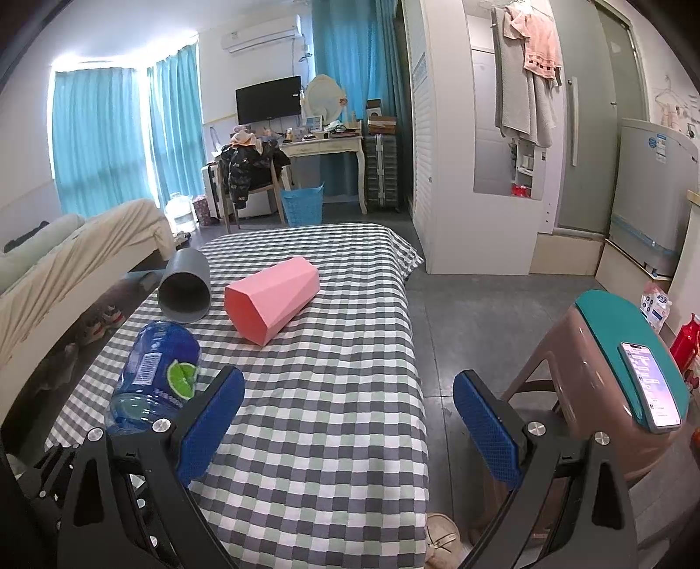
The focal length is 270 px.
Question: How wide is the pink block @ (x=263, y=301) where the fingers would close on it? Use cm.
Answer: Around 5.9 cm.

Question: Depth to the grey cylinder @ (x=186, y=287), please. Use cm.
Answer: Around 33.8 cm.

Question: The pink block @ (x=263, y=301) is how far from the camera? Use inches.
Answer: Around 9.4 in.

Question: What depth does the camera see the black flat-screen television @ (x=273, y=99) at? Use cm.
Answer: Around 213.7 cm.

